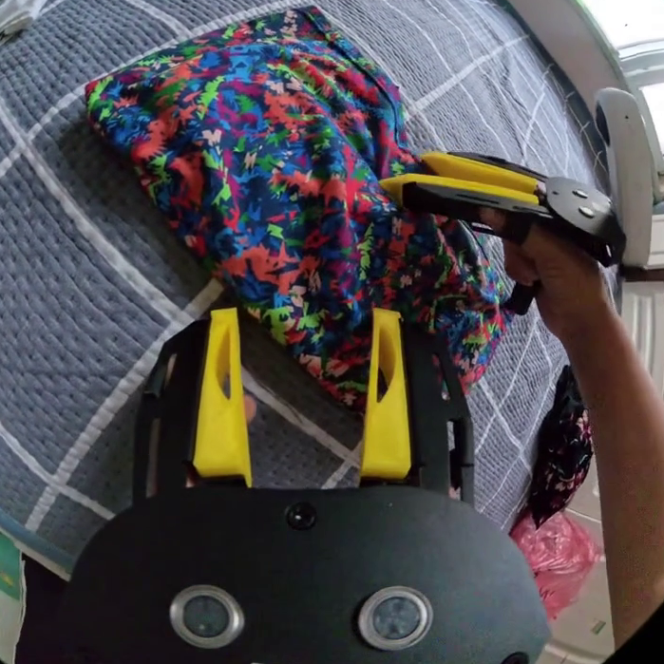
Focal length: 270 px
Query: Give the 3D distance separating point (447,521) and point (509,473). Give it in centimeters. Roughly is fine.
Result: 48 centimeters.
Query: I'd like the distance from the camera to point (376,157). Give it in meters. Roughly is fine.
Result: 0.16 meters.
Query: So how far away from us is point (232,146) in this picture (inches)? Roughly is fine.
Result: 4 inches.
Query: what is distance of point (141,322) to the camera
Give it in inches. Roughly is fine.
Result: 5 inches.
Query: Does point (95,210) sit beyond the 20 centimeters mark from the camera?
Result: Nope.
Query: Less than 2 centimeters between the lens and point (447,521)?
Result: Nope.
